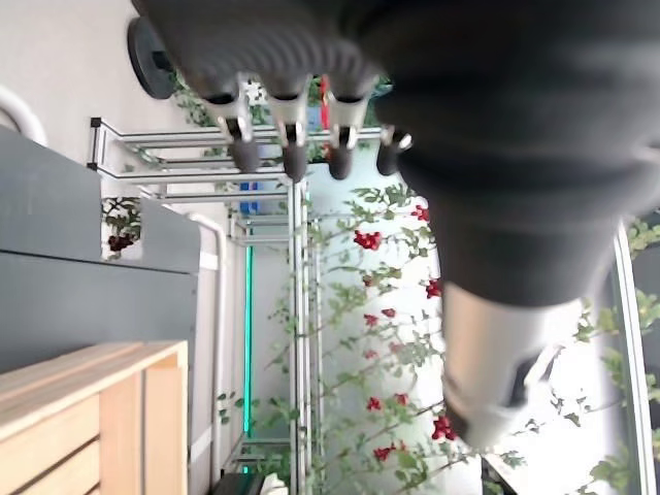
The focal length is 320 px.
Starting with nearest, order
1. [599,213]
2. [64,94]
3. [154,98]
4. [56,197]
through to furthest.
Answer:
[599,213] < [56,197] < [64,94] < [154,98]

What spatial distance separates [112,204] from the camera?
0.52m

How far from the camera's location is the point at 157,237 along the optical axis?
2.083 feet

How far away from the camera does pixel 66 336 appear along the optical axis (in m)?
0.42

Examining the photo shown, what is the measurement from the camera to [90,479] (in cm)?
42.8

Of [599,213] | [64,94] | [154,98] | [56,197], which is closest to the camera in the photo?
[599,213]

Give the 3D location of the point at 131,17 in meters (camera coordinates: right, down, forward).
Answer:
(-0.774, -0.932, 1.205)

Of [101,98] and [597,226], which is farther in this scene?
[101,98]

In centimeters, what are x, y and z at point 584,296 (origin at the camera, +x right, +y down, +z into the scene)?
(5.8, 0.7, 7.6)

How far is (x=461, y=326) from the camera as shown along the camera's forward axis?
0.296 feet

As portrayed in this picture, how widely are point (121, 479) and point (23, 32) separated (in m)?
1.03

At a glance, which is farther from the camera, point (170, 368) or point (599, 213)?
point (170, 368)

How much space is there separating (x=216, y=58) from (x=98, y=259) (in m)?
0.51

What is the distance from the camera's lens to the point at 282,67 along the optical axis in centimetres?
8.9

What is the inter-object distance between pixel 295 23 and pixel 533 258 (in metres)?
0.07

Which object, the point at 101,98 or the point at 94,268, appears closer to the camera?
the point at 94,268

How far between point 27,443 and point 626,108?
0.54 m

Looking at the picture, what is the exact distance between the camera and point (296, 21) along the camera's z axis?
0.07 m

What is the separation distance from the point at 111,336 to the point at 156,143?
0.84 metres

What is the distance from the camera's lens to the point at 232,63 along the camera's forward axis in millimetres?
88

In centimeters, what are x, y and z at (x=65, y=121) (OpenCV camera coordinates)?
(-75.1, -39.8, 88.8)

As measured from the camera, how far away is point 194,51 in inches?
3.30

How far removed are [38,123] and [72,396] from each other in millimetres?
838
